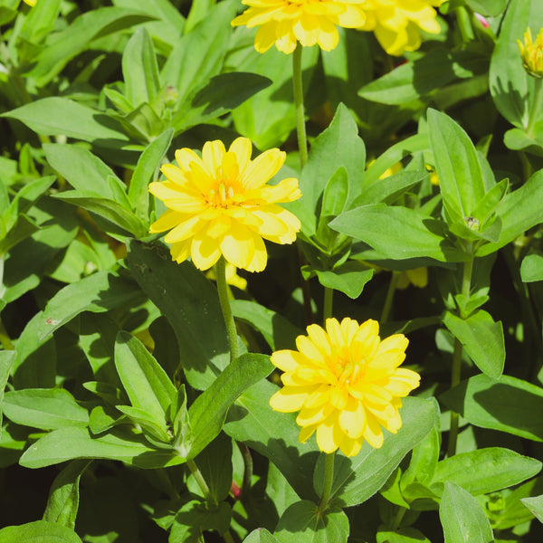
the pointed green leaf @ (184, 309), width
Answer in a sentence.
Edge to edge, the pointed green leaf @ (184, 309) spans 2.1 cm.
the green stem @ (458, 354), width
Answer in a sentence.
Edge to edge, the green stem @ (458, 354) spans 0.3 cm.
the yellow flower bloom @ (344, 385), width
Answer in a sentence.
Edge to edge, the yellow flower bloom @ (344, 385) spans 4.5 cm.
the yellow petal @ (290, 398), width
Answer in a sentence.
Edge to edge, the yellow petal @ (290, 398) spans 0.8 cm.
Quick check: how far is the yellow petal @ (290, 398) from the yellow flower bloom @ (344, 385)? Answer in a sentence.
From the yellow petal @ (290, 398) to the yellow flower bloom @ (344, 385) it is 1.9 cm.
